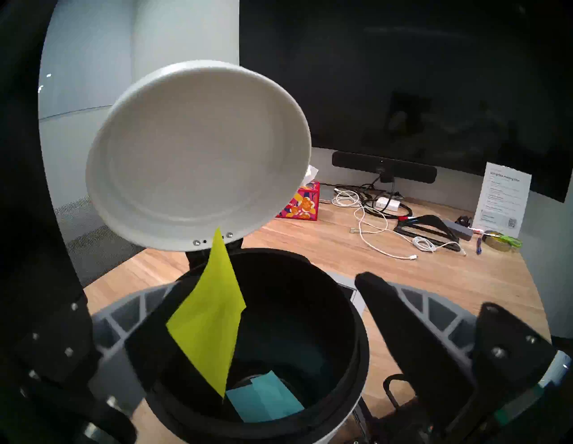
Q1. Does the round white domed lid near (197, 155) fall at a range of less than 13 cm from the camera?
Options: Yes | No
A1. No

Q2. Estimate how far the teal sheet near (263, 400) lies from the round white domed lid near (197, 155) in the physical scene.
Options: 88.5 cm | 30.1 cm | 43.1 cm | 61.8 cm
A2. 30.1 cm

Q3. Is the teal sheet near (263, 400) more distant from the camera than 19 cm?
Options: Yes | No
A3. Yes

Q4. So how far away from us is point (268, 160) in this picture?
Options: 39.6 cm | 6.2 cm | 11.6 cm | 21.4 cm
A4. 21.4 cm

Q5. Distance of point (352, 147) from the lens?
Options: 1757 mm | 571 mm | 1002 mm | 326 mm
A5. 1002 mm

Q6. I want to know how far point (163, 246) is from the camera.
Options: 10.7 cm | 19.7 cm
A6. 19.7 cm

